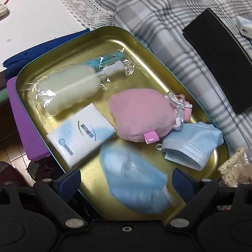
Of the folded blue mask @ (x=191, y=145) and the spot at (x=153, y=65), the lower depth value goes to the folded blue mask @ (x=191, y=145).
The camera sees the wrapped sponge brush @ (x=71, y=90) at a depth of 219 mm.
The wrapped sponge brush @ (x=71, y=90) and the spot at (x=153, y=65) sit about 137 mm from each other.
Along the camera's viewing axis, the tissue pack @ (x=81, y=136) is 200 mm out.
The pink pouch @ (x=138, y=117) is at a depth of 199 mm.
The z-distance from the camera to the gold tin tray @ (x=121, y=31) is 271 mm.
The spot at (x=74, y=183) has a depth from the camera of 123 mm.
